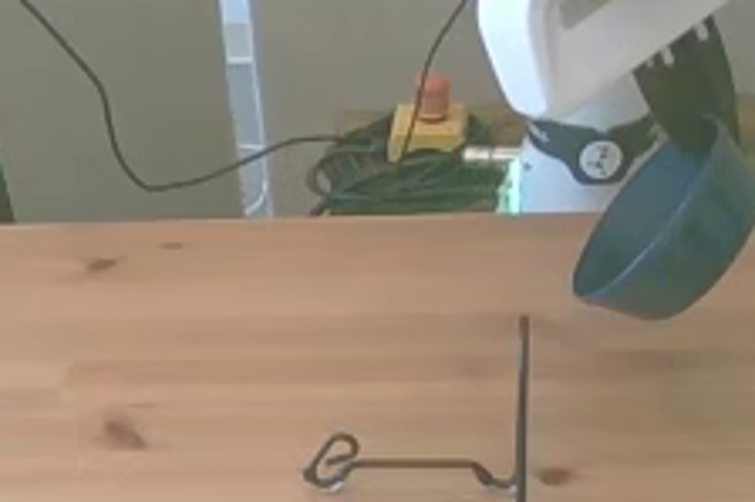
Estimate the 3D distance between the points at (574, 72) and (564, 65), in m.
0.007
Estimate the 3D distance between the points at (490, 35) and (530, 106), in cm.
4.2
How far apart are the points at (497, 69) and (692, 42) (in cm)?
11.4
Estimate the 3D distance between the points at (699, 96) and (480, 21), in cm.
13.4
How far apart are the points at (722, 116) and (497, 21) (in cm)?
15.2
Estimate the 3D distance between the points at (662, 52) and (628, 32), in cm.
3.1
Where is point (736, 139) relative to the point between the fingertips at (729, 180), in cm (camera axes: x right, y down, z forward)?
0.0, -2.1, -1.6
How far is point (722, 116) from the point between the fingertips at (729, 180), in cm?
4.2
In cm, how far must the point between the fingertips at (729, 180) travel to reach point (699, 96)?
6.0
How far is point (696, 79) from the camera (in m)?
0.721
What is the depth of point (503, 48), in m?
0.671
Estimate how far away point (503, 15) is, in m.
0.660
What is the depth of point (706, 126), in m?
0.729
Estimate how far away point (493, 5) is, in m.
0.666
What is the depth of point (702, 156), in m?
0.741
